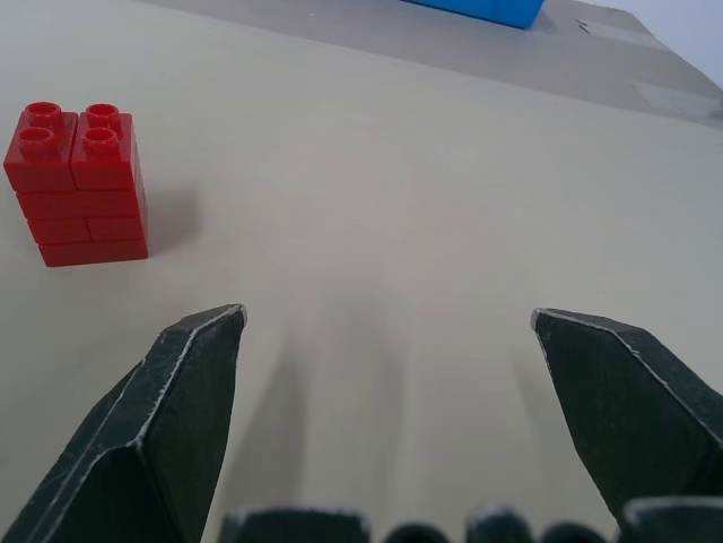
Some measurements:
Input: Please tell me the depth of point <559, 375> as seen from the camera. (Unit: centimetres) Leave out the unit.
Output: 9.1
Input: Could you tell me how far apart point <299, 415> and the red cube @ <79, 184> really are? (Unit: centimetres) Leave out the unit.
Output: 9.2
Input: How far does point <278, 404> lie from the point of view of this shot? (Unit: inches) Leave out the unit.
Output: 4.8
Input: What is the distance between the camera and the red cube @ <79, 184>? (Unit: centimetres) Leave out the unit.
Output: 12.9
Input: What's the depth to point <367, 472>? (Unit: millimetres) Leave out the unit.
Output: 112
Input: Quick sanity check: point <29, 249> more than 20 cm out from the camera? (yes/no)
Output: No.
